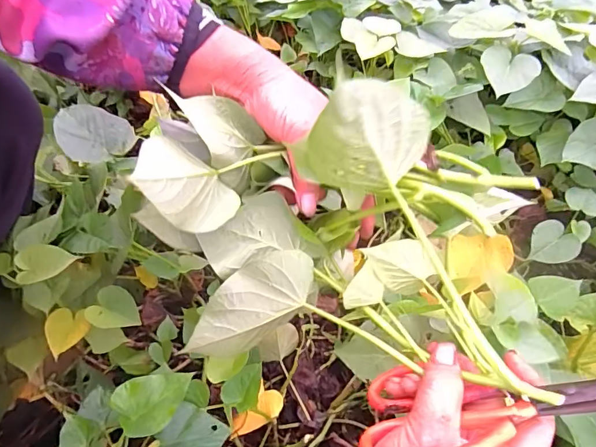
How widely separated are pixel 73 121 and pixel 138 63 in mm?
322

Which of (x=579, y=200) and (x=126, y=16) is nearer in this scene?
(x=126, y=16)

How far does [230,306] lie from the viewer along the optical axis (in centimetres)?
31.5

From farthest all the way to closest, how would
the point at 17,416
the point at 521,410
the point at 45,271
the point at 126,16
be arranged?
the point at 17,416 → the point at 45,271 → the point at 126,16 → the point at 521,410

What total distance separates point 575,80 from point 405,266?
45.5 centimetres

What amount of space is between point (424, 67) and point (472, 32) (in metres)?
0.079

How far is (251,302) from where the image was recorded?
1.031 feet

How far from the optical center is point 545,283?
49.6 centimetres

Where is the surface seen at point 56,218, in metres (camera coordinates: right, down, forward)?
(-0.263, -0.005, 0.480)

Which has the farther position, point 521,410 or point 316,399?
point 316,399

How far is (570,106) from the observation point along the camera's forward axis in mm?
569

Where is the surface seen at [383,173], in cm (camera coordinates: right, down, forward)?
(5.0, -2.9, 25.2)

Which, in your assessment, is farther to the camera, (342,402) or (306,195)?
(342,402)

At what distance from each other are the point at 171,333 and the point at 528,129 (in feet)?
1.860

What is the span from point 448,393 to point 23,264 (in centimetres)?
39.8

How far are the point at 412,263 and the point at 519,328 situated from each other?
0.446 ft

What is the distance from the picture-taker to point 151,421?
35.0 centimetres

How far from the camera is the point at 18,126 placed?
364 millimetres

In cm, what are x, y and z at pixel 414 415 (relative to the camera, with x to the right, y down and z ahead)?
(6.6, 10.9, 24.3)

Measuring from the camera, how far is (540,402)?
23.5 cm

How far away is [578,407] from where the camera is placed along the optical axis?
230 millimetres

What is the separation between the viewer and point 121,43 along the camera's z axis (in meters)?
0.306

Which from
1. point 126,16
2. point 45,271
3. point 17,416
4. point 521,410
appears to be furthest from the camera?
point 17,416
